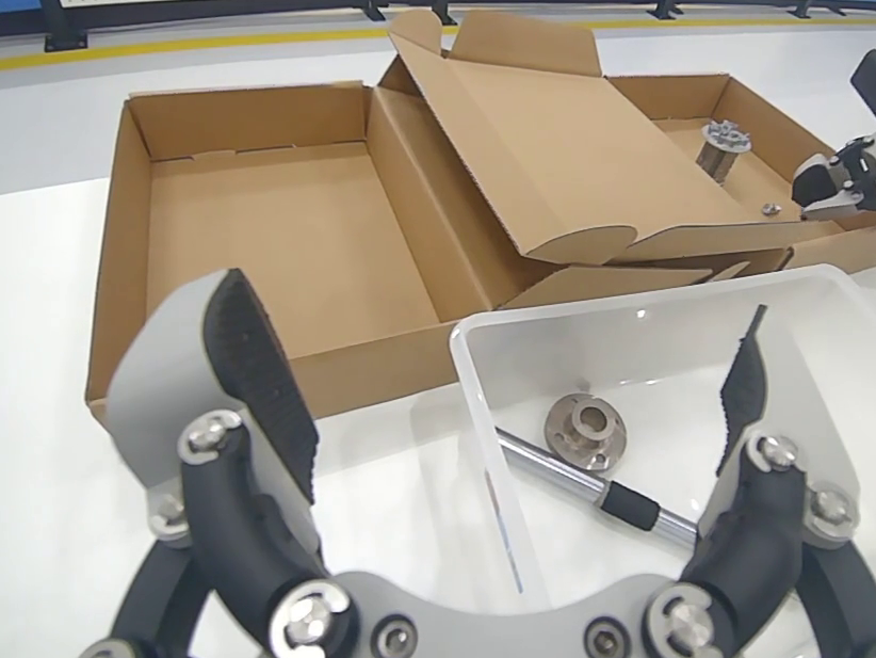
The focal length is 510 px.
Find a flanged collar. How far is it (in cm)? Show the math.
Location: (585, 426)
Edge pixels: (546, 415), (624, 447)
Size in pixels = √((624 − 546)² + (447 − 415)²) = 84 px
Physical size ≈ 5.6 cm
Distance = focal length × physical size ÷ size in pixels = 510 × 5.6 ÷ 84 = 34.0 cm
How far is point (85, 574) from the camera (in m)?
0.270
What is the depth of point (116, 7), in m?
1.667
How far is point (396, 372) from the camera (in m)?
0.335
